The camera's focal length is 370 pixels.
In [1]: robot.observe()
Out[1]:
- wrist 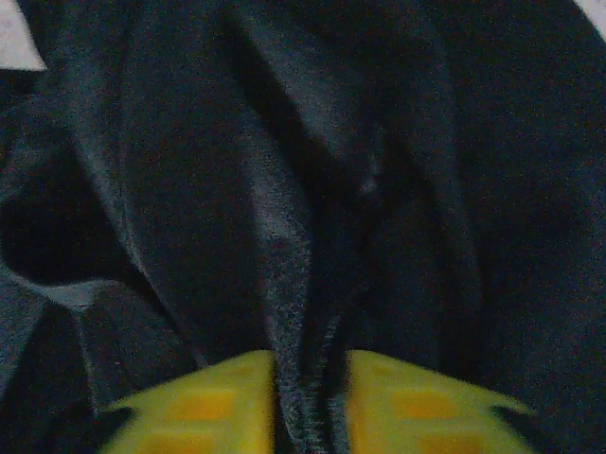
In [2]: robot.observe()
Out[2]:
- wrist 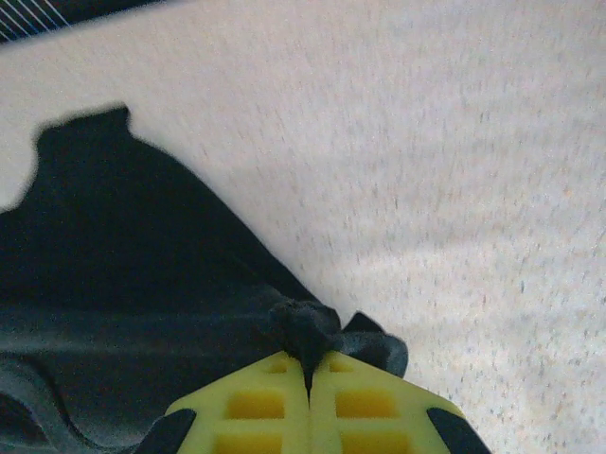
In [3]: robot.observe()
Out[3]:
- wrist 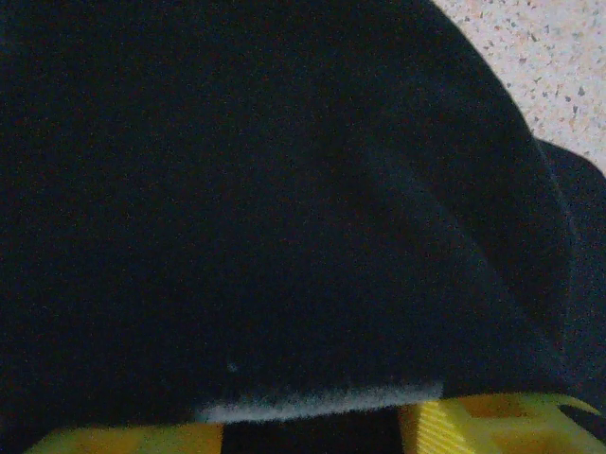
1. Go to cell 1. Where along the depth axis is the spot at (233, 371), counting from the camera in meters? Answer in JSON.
{"value_m": 0.079}
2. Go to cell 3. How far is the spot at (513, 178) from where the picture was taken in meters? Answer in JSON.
{"value_m": 0.098}
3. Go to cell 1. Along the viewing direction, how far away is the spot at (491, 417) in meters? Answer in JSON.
{"value_m": 0.060}
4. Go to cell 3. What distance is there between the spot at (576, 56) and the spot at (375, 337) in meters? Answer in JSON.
{"value_m": 0.186}
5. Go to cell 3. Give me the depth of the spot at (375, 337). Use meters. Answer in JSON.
{"value_m": 0.065}
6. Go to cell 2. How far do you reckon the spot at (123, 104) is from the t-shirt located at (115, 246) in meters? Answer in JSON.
{"value_m": 0.206}
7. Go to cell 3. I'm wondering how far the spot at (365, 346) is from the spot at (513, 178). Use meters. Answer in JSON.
{"value_m": 0.066}
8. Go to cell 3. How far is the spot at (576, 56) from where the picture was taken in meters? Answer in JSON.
{"value_m": 0.171}
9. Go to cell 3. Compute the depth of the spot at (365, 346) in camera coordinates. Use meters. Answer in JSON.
{"value_m": 0.064}
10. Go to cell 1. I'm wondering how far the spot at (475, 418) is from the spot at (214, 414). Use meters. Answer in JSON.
{"value_m": 0.045}
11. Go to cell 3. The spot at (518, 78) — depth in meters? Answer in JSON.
{"value_m": 0.162}
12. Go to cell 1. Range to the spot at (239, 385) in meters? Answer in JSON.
{"value_m": 0.072}
